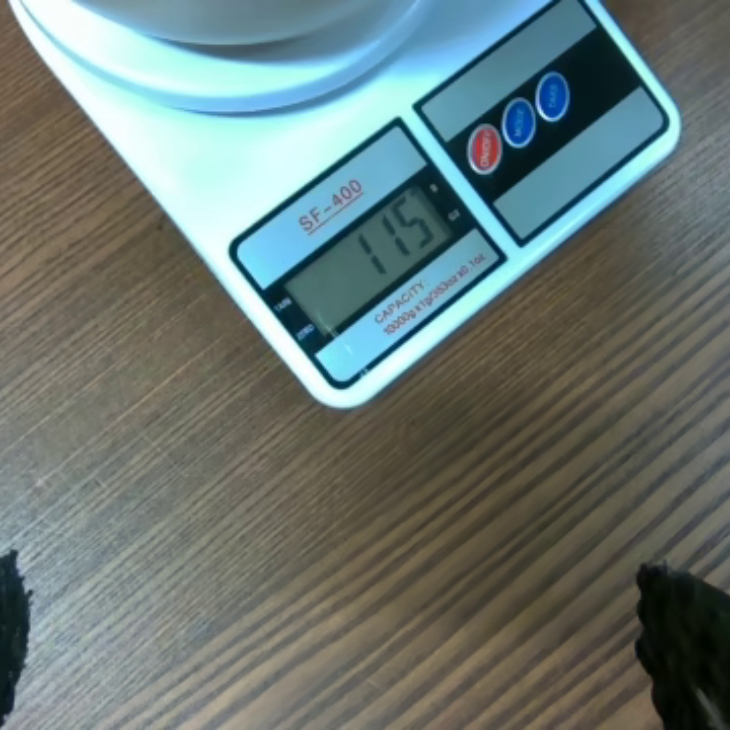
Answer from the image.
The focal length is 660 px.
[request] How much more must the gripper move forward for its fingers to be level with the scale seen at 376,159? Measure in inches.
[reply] Roughly 5.4 in.
